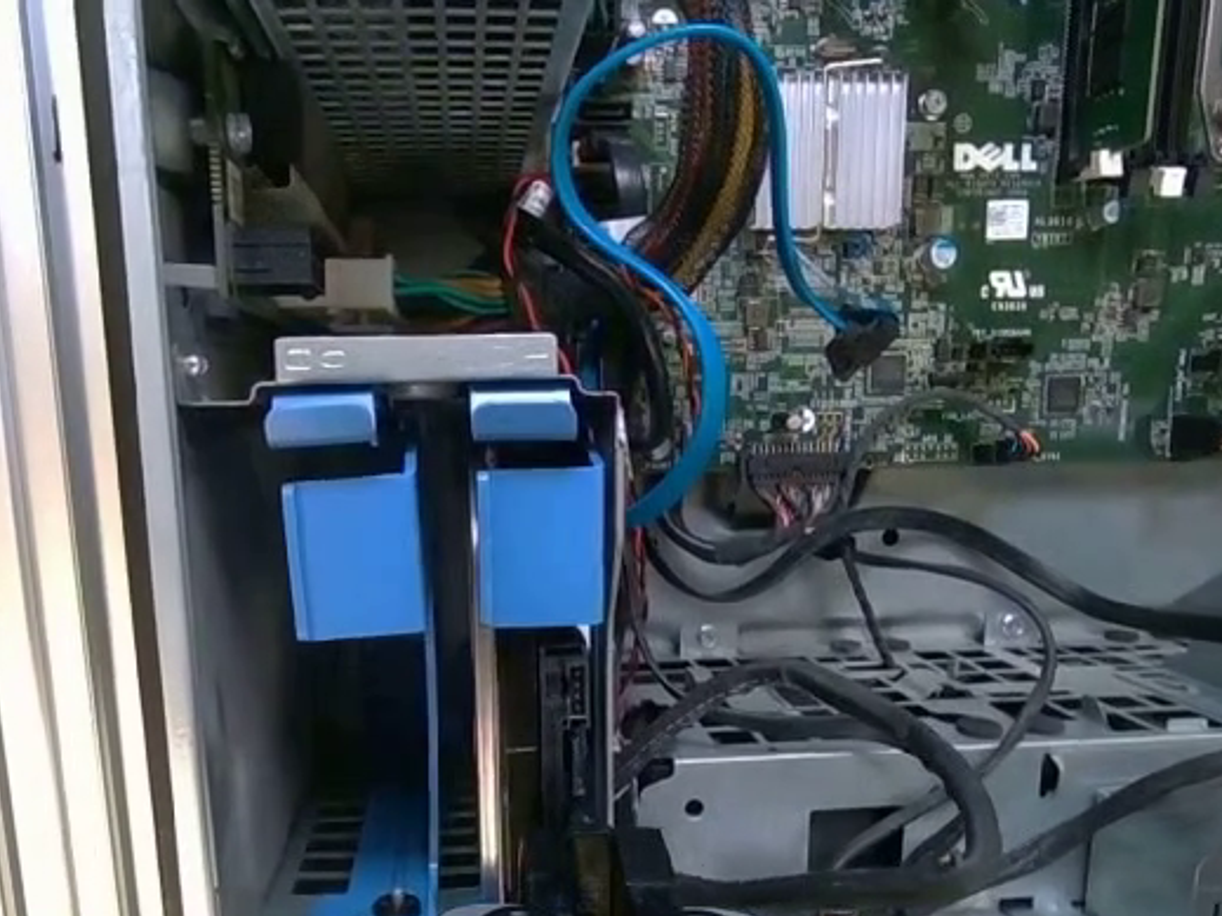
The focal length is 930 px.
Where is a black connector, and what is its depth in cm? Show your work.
Pixel: (872, 330)
Edge pixels: (829, 366), (884, 311)
Size in pixels = sqrt((884 - 829)**2 + (366 - 311)**2) = 78 px
True size ~ 2.2 cm
Depth = focal length * true size / size in pixels = 930 * 2.2 / 78 = 26.2 cm
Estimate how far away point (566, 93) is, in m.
0.183
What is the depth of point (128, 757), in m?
0.318
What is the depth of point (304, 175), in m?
0.181
